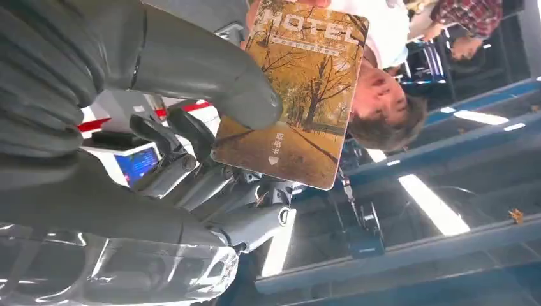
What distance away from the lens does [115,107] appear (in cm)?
119.5

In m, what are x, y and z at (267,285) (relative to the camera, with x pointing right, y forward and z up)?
(-0.031, 2.576, -1.226)

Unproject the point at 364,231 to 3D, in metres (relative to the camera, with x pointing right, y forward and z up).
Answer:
(0.732, 2.152, -0.593)

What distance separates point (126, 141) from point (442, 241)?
2321 millimetres

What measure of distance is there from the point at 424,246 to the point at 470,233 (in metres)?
0.353

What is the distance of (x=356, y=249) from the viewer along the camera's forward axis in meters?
2.143

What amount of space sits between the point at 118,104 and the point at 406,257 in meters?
2.296

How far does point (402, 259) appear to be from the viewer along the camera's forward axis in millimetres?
2237

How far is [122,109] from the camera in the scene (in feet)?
3.917

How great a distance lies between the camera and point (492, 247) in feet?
6.858

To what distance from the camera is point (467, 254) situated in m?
2.141

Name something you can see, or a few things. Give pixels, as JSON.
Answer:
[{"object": "hotel key card", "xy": [300, 88]}]

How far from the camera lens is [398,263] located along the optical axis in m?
2.249

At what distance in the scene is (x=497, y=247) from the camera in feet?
6.837
